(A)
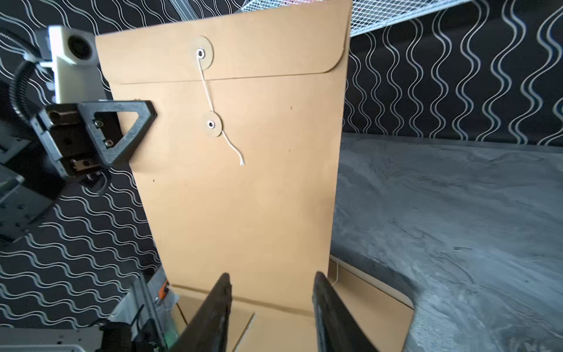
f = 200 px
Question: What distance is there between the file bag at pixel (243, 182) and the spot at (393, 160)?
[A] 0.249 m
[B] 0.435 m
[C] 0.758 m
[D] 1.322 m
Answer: [B]

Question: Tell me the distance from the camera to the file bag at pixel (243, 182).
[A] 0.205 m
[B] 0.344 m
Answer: [A]

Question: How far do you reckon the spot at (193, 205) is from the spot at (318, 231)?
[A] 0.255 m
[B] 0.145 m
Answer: [B]

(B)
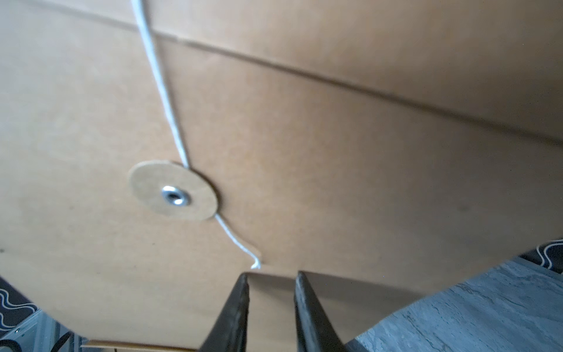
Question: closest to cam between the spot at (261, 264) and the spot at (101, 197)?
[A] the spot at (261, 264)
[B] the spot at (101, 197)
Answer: [B]

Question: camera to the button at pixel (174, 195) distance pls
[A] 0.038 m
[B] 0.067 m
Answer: [B]

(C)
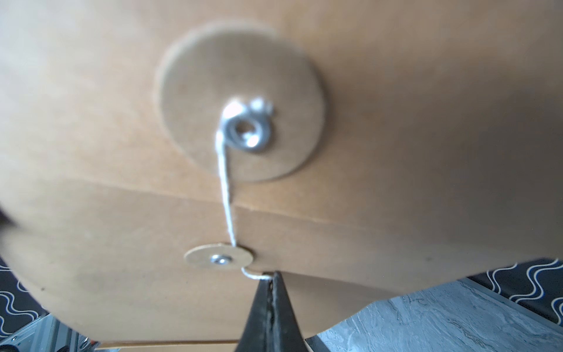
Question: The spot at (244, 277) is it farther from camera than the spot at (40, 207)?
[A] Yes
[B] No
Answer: [A]

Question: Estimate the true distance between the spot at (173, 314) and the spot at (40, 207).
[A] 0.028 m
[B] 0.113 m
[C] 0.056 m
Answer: [B]

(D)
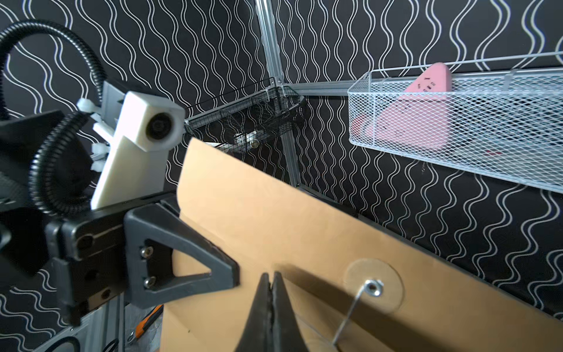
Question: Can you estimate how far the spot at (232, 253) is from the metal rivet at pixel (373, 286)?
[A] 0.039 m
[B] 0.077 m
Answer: [B]

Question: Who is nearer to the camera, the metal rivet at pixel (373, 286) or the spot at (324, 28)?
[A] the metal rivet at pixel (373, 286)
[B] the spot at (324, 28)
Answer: [A]

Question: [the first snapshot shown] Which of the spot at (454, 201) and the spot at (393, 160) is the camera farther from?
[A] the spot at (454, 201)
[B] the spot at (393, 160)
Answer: [B]

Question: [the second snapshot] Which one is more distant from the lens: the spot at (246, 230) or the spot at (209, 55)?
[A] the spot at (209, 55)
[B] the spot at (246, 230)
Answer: [B]

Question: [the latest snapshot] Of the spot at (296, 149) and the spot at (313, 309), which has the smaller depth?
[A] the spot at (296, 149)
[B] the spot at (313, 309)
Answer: [B]

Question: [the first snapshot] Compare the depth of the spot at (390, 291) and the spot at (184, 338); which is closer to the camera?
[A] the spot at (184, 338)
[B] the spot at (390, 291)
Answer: [A]

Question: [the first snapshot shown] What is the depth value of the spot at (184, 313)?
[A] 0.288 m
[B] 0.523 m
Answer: [B]

